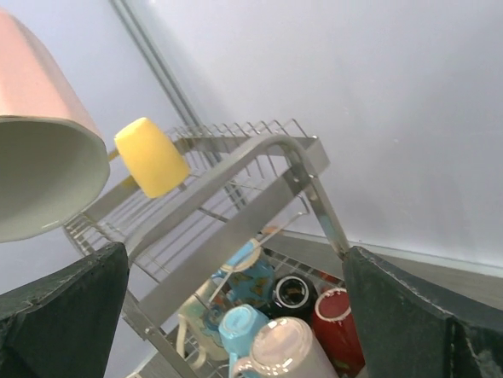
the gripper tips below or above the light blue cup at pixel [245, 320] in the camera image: above
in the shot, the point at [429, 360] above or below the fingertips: below
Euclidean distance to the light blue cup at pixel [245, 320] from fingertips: 40.2cm
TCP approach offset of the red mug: 12.0cm
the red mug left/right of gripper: right
